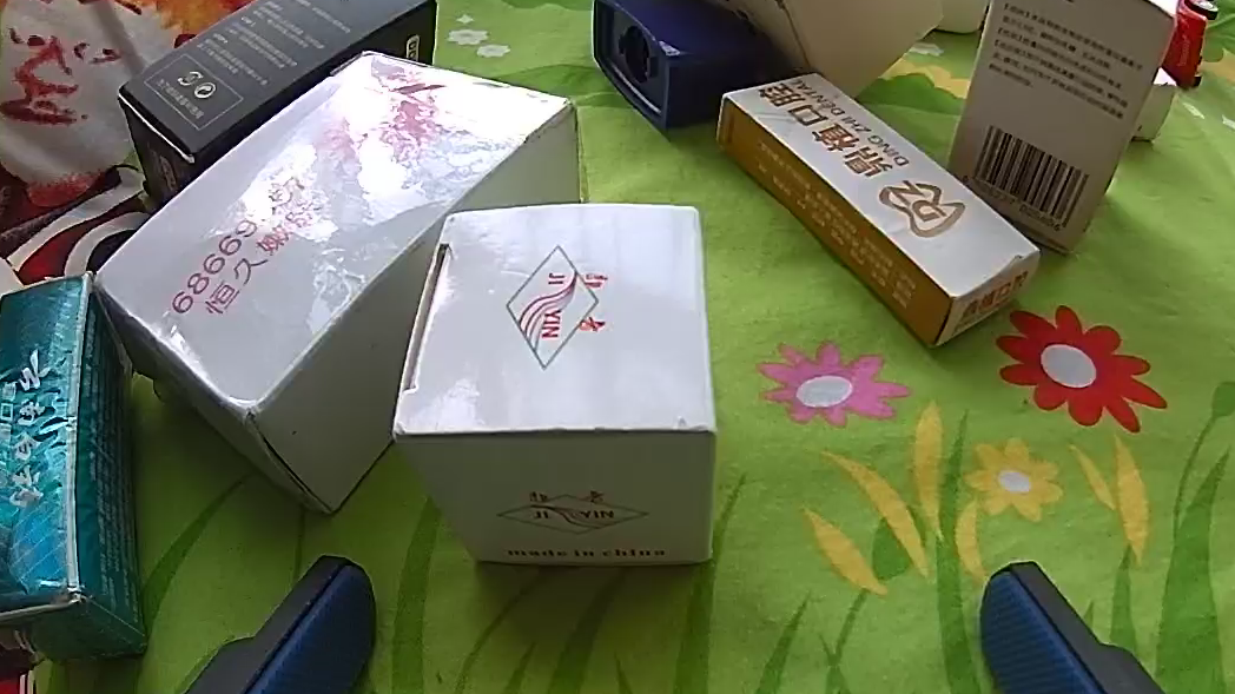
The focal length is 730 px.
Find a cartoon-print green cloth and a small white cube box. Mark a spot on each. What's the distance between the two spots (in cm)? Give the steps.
Cartoon-print green cloth: pixel (867, 658), depth: about 10.6 cm
Small white cube box: pixel (570, 364), depth: about 8.9 cm
Gap in the image plane: about 6.4 cm
Depth gap = 10.6 - 8.9 = 1.7 cm
Total distance = sqrt(gap in the image plane^2 + depth gap^2) = sqrt(6.4^2 + 1.7^2) = 6.6 cm
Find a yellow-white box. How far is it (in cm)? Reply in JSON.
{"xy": [871, 198], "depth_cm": 14.8}
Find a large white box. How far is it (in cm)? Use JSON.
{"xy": [325, 245], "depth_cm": 11.5}
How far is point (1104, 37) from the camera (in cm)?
12.2
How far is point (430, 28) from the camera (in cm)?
18.1
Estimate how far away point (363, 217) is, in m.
0.119
